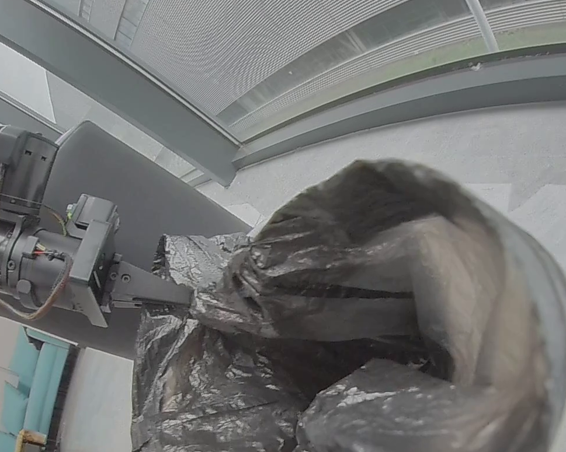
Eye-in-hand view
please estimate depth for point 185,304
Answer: 23 centimeters
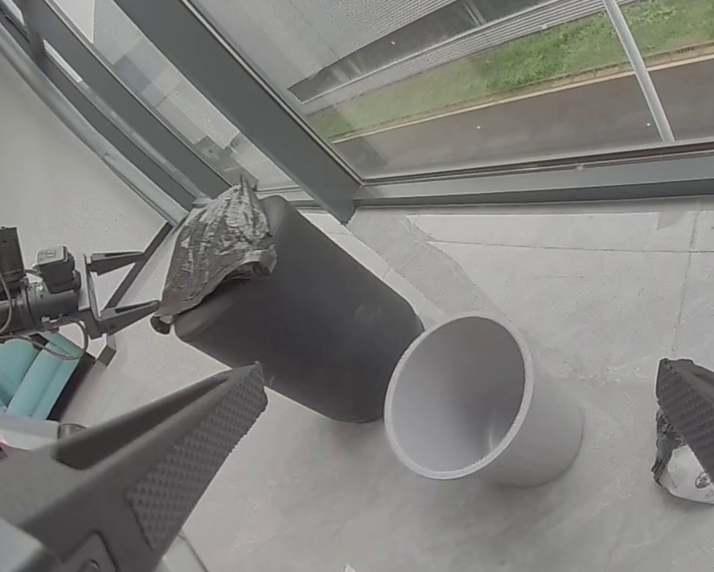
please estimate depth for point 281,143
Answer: 132 centimeters
